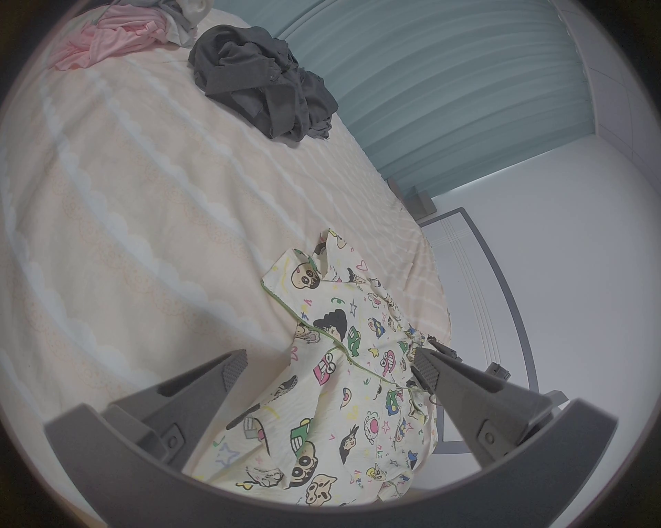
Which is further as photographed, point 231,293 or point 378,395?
point 378,395

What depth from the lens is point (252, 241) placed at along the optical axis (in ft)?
0.60

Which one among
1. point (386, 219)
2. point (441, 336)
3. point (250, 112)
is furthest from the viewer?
point (386, 219)

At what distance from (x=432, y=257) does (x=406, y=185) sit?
991mm

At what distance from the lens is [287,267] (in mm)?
207

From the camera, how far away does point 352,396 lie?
20.9 cm

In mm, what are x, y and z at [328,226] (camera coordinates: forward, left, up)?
(320, 1, 68)

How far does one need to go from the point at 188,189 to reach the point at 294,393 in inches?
8.79

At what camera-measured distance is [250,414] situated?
114 millimetres

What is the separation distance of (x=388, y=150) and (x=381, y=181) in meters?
0.46

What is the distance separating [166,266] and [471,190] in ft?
5.93

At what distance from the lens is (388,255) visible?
1.815 ft

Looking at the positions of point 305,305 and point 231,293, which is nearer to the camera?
point 231,293

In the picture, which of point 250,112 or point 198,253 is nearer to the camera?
point 198,253

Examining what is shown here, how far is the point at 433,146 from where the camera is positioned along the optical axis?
3.653 ft

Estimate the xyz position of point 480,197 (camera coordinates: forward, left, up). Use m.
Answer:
(1.090, -1.190, 0.525)

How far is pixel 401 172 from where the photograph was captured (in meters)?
1.36

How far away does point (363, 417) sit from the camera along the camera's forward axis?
0.21 meters

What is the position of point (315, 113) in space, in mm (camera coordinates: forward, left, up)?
(361, 34, 373)

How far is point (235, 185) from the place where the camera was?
184 mm

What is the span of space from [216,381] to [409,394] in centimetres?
44.6

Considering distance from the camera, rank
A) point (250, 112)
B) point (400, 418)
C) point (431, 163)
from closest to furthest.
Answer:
point (250, 112) → point (400, 418) → point (431, 163)

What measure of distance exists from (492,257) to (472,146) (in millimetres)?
960
